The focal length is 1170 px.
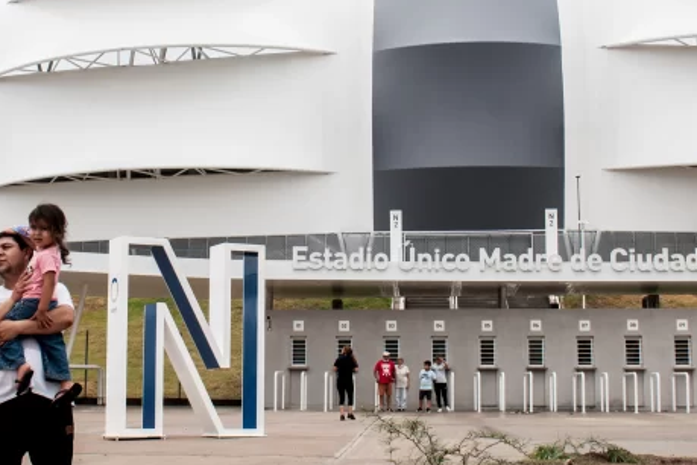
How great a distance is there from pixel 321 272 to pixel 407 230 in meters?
5.52

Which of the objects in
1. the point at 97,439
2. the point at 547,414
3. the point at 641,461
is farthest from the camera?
the point at 547,414

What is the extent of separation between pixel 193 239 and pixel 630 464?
26.6 m

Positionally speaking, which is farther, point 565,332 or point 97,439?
point 565,332

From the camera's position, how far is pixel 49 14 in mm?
38961

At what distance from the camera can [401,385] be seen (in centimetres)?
2778

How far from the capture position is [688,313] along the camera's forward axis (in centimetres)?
2925

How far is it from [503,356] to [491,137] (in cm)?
817

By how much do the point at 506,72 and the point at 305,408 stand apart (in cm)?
1238

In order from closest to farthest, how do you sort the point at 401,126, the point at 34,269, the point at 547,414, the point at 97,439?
the point at 34,269
the point at 97,439
the point at 547,414
the point at 401,126

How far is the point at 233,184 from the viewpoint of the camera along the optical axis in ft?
120

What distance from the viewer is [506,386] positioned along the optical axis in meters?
29.2

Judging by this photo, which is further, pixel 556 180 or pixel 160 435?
pixel 556 180

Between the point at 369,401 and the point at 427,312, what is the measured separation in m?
2.83

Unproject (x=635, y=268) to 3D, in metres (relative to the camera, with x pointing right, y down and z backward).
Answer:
(7.24, 0.90, -30.18)

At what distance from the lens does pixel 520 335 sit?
29259mm

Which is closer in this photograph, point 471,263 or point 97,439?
point 97,439

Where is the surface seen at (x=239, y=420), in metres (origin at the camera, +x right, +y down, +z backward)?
(-2.08, 3.57, -22.28)

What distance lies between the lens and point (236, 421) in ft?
71.4

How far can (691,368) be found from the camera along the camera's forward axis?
1159 inches

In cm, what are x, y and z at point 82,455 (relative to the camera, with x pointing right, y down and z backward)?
(-328, 275, -1432)

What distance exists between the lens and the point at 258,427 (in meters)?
18.0

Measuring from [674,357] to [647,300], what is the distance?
7408 mm
